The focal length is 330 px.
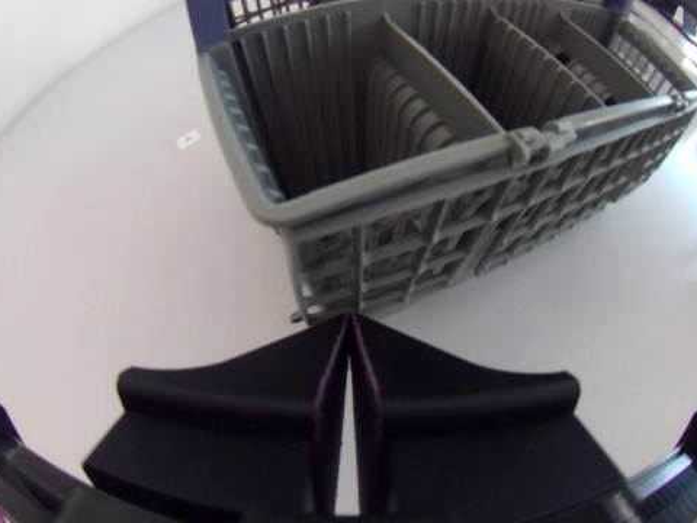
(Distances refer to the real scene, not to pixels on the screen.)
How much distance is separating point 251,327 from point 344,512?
0.10 meters

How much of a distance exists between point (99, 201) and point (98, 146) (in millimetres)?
77

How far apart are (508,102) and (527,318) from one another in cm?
12.7

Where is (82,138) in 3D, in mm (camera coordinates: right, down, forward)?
(-274, -119, 238)

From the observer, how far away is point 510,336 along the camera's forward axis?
155 millimetres

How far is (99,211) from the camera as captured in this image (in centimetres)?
19.8

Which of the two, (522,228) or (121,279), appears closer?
(522,228)

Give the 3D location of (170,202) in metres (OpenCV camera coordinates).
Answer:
(-0.120, -0.038, 0.196)

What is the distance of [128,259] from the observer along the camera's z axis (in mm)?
181

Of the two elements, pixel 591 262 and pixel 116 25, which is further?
pixel 116 25

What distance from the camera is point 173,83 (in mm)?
256

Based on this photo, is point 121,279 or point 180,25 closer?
point 121,279

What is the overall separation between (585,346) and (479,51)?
0.19 m

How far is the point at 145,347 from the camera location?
158mm

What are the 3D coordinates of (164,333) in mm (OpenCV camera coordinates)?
(-103, 42, 162)

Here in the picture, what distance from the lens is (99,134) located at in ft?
0.78

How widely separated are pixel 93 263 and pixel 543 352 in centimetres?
28.7

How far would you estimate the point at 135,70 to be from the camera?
280 millimetres

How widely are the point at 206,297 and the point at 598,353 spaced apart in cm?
22.6

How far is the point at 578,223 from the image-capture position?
17.6 cm

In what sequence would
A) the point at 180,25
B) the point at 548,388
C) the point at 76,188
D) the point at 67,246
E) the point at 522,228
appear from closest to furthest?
the point at 548,388
the point at 522,228
the point at 67,246
the point at 76,188
the point at 180,25

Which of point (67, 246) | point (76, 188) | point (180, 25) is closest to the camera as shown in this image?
point (67, 246)

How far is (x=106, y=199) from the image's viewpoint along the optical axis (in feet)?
0.66
